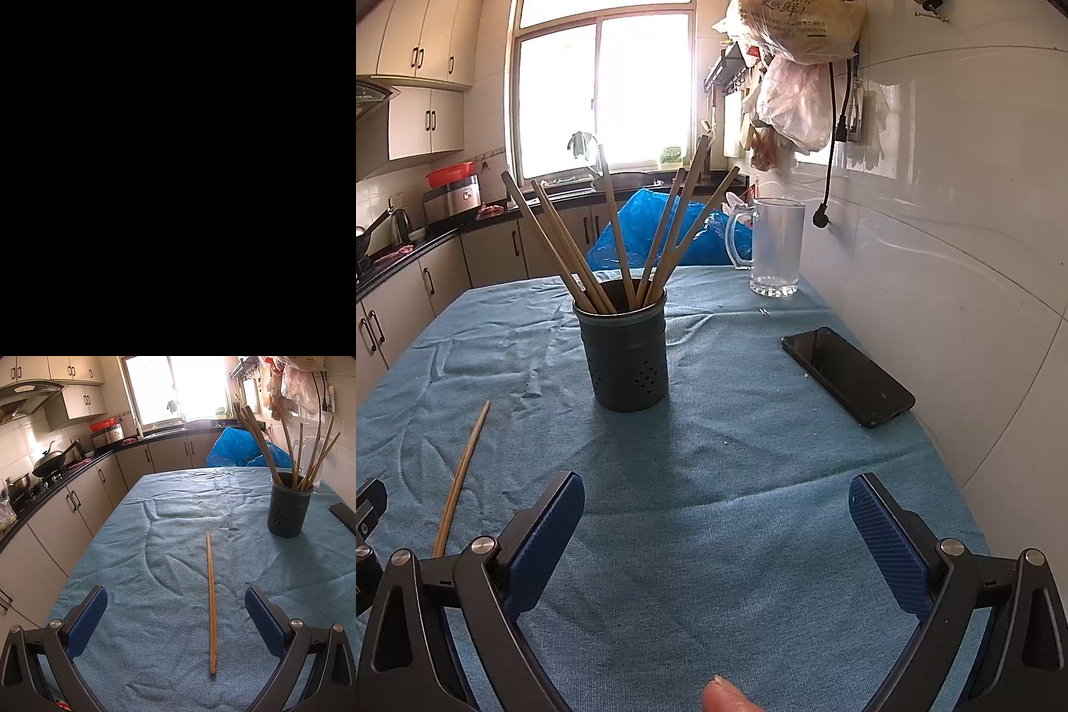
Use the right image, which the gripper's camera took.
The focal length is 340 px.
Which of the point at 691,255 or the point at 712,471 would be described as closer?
the point at 712,471

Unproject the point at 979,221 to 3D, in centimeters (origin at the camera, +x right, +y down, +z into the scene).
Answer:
(32.2, -17.2, 28.9)

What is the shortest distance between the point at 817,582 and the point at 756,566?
0.133 feet

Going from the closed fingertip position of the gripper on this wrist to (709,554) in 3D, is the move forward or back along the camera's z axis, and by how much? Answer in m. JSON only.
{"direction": "forward", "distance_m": 0.063}

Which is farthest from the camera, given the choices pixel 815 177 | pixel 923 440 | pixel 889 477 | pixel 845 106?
pixel 815 177

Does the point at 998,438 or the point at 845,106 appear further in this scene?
the point at 845,106

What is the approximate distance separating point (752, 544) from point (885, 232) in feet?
1.74

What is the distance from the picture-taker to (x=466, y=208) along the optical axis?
1.22 metres

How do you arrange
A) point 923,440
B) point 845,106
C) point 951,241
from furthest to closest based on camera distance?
point 845,106
point 951,241
point 923,440

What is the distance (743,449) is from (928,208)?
424mm

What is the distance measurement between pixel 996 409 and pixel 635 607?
0.42m

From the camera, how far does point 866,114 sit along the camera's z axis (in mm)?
459

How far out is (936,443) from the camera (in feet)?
1.31

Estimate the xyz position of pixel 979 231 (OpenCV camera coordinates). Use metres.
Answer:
(0.323, -0.159, 0.294)

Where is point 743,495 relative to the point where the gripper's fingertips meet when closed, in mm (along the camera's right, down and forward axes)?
(21, 56, 103)

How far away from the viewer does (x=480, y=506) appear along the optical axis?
0.655 ft

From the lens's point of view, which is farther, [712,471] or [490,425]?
[490,425]

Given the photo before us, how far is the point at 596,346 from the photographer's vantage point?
0.27 metres

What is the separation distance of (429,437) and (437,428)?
1.5 cm

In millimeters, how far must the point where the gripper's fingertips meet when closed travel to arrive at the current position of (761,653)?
123

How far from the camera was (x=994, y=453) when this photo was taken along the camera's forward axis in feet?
0.94

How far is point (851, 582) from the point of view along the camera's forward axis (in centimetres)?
16.5

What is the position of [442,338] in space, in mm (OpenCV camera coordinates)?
(-440, -37, 419)

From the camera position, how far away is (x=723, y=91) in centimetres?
138.9

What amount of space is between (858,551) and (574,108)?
234.6cm

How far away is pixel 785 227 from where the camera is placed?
0.47 meters

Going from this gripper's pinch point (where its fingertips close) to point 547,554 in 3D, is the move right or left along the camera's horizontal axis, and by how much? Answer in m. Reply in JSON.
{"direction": "left", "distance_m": 0.049}
